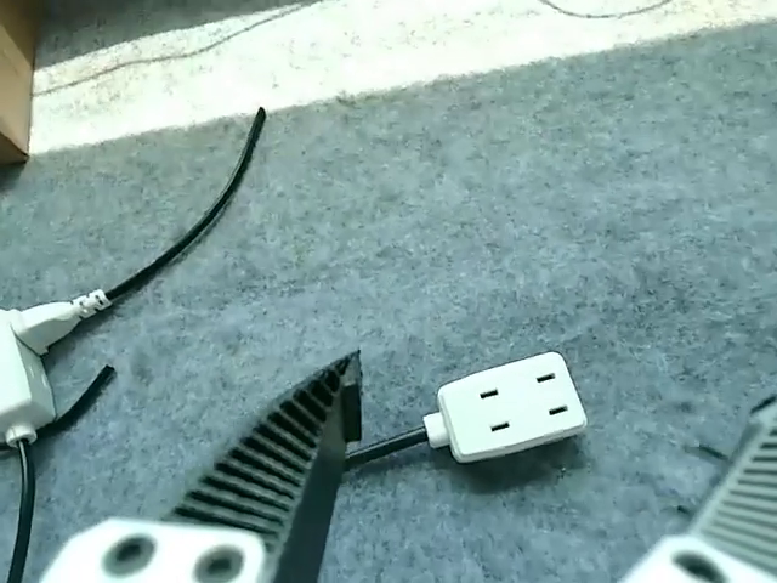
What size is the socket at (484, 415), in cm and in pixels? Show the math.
Physical size ≈ 5.8 cm
Opposite edges: (425, 433), (575, 389)
Size in the image = √((575 − 425)² + (433 − 389)²) = 156 px
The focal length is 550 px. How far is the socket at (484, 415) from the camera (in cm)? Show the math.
Depth = focal length × physical size / size in the image = 550 × 5.8 / 156 = 20.4 cm
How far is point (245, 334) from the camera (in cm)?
24.3
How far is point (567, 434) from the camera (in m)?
0.197
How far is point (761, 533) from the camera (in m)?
0.081
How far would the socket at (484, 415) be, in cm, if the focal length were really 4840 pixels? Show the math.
Depth = focal length × physical size / size in the image = 4840 × 5.8 / 156 = 179.9 cm
